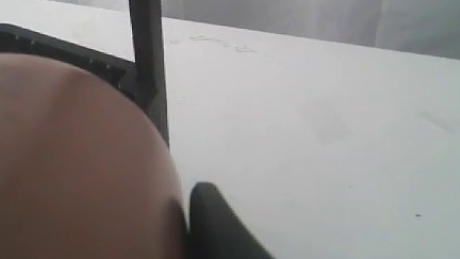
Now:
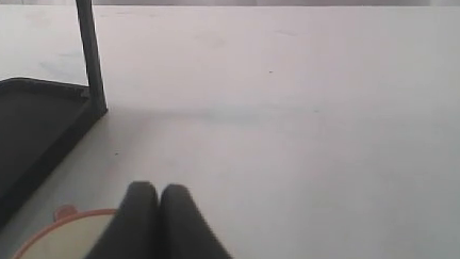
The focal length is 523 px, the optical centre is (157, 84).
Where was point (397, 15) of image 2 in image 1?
out of view
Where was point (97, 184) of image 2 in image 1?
out of view
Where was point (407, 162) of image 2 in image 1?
out of view
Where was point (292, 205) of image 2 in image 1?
out of view
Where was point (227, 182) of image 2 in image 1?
out of view
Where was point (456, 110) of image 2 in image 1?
out of view
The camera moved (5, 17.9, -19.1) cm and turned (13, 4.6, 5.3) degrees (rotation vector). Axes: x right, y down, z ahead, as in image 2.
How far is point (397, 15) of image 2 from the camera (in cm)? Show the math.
In image 1: out of view, so can't triangulate
Depth by eye ~ 66.7 cm
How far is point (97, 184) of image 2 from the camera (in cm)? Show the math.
In image 1: out of view, so can't triangulate
Depth by eye ~ 42.4 cm
